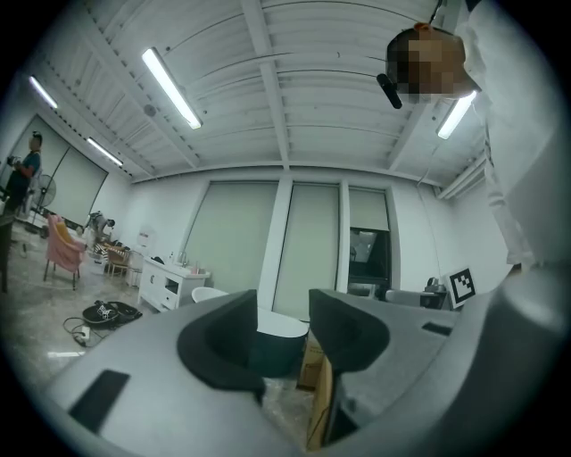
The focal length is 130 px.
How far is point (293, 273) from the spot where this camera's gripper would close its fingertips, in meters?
1.833

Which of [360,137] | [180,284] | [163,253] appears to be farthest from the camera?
[163,253]

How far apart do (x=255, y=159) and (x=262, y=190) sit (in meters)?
0.574

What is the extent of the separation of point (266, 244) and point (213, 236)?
0.984 m

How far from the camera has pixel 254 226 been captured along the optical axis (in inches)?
85.54

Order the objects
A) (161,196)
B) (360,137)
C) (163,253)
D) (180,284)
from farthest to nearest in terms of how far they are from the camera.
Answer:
(161,196) > (163,253) > (360,137) > (180,284)

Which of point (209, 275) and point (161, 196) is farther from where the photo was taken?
point (161, 196)

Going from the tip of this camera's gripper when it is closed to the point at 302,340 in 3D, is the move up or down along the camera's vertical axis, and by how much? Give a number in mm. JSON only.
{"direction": "down", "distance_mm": 1007}

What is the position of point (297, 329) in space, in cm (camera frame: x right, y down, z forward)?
(12.6, 111.7, 123.1)

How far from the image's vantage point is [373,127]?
55.04 inches

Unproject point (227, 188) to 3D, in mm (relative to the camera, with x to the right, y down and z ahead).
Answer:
(-1162, -746, 2536)

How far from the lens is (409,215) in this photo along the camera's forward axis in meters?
1.713

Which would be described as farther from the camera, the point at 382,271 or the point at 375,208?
the point at 375,208

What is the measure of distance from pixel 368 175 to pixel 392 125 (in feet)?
2.967

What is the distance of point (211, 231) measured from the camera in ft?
7.339

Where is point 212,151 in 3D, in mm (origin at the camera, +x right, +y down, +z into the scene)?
(-1405, -1438, 2217)

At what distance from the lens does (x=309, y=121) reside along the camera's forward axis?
5.096 feet

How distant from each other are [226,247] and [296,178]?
5.509 feet

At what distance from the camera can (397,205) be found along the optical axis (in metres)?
1.797

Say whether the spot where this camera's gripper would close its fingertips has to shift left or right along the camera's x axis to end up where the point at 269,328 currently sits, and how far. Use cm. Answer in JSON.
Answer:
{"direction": "left", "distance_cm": 19.5}

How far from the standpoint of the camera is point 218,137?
6.209 ft

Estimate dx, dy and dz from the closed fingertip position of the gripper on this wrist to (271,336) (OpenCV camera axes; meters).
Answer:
(-0.131, 0.909, 0.868)

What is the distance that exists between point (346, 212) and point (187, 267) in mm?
2654

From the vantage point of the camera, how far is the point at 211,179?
2.581 metres

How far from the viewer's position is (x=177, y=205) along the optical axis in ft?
7.925

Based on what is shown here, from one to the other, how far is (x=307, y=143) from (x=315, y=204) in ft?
3.274

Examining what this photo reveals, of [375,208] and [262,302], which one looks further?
[375,208]
